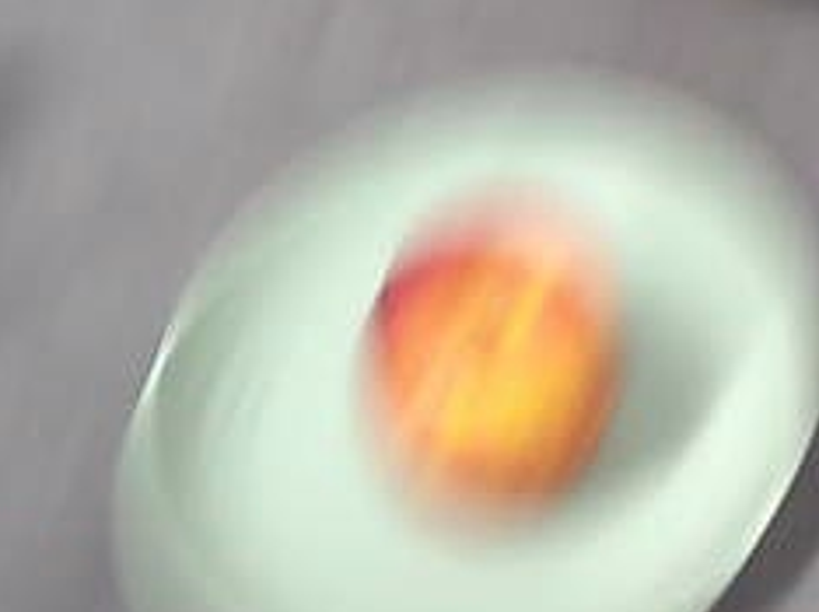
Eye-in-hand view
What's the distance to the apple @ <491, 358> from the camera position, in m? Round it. Approximately 0.40 m.
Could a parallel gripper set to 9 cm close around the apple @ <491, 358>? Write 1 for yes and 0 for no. 1
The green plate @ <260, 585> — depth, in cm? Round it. Estimated at 45 cm.
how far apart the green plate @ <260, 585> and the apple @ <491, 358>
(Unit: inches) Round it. My estimate is 4 in.
